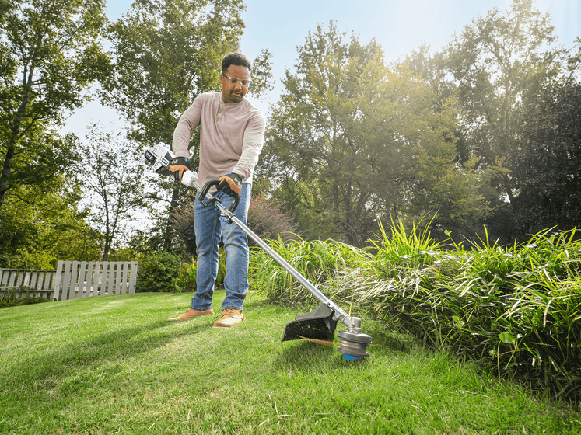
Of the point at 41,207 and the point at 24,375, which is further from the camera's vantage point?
the point at 41,207

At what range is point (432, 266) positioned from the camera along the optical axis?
220 cm

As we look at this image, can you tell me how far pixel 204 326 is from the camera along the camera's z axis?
2.49 meters

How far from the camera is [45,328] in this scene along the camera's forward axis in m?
2.68

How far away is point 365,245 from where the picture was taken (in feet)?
56.1

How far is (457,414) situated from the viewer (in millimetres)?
1132

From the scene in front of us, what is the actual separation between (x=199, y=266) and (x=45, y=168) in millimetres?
15404

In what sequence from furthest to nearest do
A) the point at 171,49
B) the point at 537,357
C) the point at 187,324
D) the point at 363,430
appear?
1. the point at 171,49
2. the point at 187,324
3. the point at 537,357
4. the point at 363,430

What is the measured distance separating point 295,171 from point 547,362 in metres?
18.1

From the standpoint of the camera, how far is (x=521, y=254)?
2.02 meters

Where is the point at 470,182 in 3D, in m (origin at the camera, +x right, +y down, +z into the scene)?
(9.48, -1.83, 15.88)

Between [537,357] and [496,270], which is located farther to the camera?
[496,270]

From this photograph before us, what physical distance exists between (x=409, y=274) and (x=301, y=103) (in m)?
17.5

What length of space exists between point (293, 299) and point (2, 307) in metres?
9.60

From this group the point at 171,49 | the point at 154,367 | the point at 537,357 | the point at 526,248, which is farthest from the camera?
the point at 171,49

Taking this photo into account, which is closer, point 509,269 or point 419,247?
point 509,269

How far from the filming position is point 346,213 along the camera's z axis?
674 inches

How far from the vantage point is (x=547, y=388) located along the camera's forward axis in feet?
4.04

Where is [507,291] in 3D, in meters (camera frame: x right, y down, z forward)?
(1.27, 0.44, 1.77)

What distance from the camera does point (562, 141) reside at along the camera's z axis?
48.4 ft

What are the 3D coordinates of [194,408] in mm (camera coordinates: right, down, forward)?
(-390, 771, 1217)

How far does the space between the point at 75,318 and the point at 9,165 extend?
14.5 m

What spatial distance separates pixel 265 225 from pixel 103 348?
577 cm
